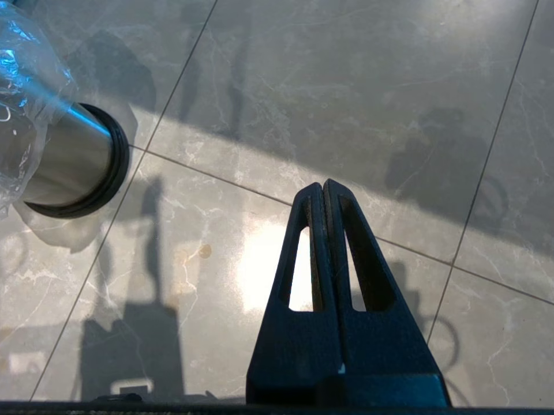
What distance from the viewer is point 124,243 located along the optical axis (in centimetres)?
67.4

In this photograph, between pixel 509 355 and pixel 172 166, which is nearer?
pixel 509 355

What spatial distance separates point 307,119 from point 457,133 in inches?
10.40

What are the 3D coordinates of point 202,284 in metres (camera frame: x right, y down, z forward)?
(-0.126, 0.132, 0.643)

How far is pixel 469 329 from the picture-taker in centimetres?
57.2

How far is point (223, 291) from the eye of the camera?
636mm

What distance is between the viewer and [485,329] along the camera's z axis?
1.868ft

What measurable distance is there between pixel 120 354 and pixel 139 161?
1.122ft

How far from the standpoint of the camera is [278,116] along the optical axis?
0.680 meters

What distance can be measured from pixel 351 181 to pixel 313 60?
25.4 cm

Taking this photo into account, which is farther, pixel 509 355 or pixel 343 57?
pixel 343 57

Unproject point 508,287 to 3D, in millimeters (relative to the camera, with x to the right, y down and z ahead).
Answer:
(374, 130, 576)

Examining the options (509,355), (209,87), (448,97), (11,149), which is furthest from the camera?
(209,87)

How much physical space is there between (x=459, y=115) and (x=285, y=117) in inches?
12.07

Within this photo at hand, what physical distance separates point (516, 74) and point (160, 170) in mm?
664

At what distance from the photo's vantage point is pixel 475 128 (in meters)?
0.628

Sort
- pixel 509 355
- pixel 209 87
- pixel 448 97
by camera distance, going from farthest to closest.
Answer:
pixel 209 87, pixel 448 97, pixel 509 355

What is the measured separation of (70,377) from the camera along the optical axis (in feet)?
2.108

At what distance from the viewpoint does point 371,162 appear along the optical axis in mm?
643

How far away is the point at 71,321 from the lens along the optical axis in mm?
661

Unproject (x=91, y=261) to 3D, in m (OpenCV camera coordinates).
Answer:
(-0.331, 0.097, 0.676)

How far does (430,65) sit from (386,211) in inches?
11.17

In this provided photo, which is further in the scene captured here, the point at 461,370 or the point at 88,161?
the point at 88,161
